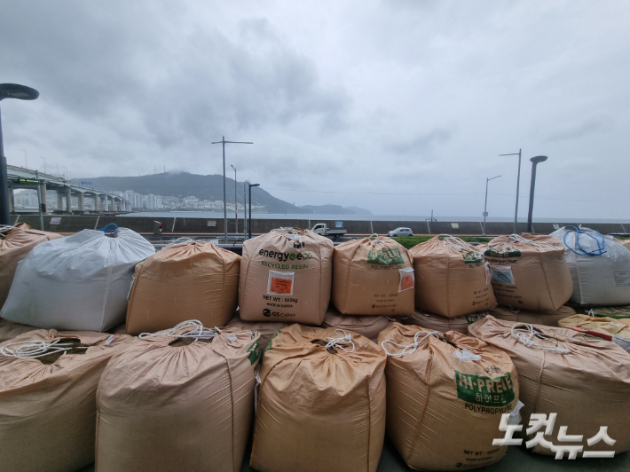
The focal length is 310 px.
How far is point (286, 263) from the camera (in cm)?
247.2
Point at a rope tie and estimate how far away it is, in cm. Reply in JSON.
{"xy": [190, 334], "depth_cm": 219.1}
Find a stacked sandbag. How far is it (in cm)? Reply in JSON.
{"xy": [445, 397], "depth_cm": 199.6}
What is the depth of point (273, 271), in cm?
246.3
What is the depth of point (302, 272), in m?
2.48
